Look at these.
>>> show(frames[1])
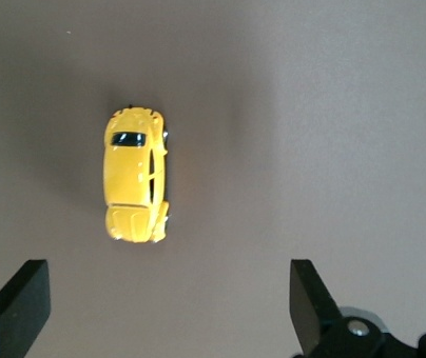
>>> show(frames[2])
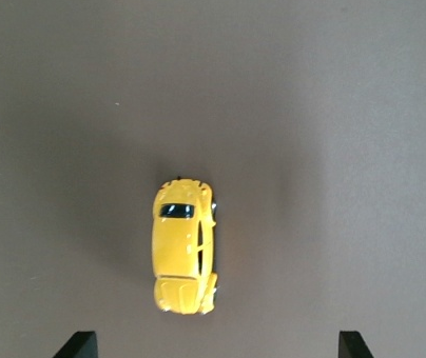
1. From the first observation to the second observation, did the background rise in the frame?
No
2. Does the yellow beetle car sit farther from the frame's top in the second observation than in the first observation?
Yes
